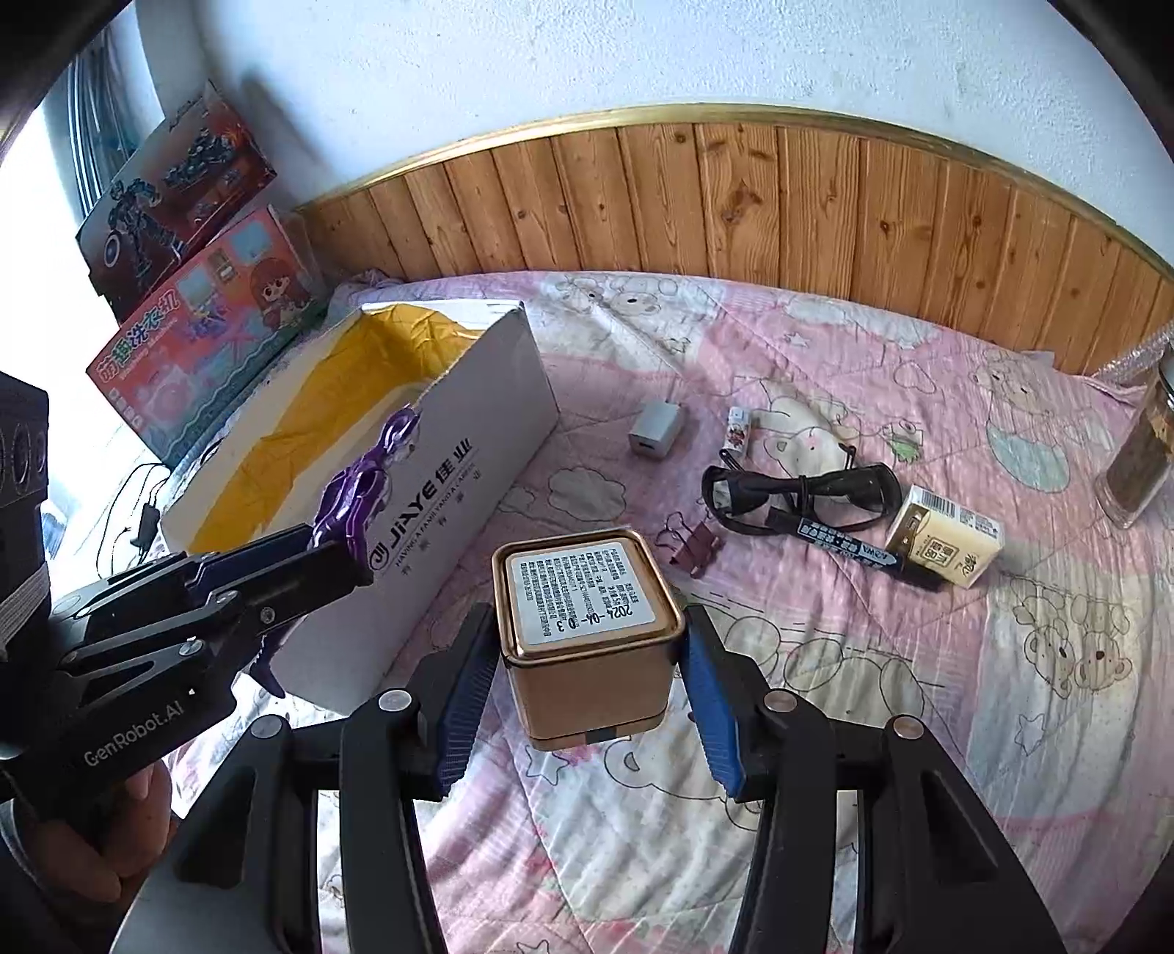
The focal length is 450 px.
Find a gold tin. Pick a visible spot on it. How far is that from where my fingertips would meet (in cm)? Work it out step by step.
Where the fingertips would meet: at (590, 621), depth: about 12.9 cm
Gold tin: at (588, 617), depth: about 11.2 cm
Forward = object depth - fingertip depth = 11.2 - 12.9 = -1.7 cm
Right of the fingertips: about -0.1 cm
Down from the fingertips: about -0.6 cm
Distance = sqrt(forward^2 + right^2 + down^2) = sqrt((-1.7)^2 + (-0.1)^2 + (-0.6)^2) = 1.8 cm
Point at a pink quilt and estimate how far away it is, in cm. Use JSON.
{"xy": [552, 829], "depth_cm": 20.0}
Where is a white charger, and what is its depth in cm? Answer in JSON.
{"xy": [658, 425], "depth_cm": 34.6}
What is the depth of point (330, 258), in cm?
73.7
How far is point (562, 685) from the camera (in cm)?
10.8
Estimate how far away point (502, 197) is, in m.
0.53
